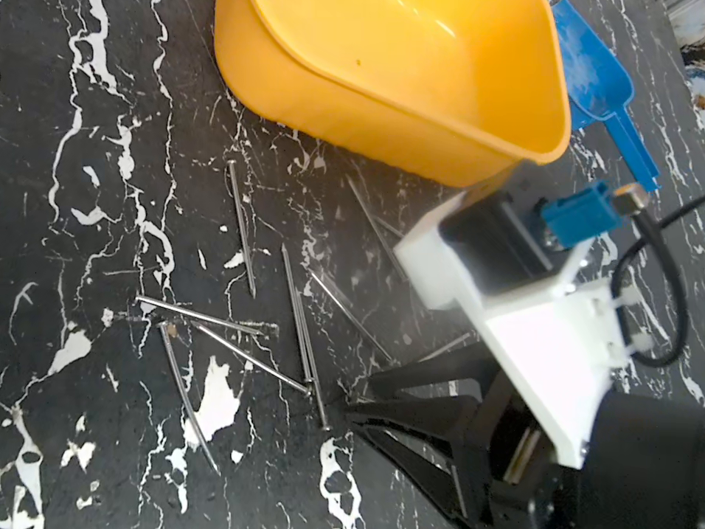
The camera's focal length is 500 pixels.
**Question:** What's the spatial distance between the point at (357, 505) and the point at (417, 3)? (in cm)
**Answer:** 33.9 cm

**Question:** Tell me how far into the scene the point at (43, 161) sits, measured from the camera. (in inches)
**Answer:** 8.2 in

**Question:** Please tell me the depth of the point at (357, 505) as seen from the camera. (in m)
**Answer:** 0.270 m

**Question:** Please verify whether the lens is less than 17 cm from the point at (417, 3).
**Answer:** no

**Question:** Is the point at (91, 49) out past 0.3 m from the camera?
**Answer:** no

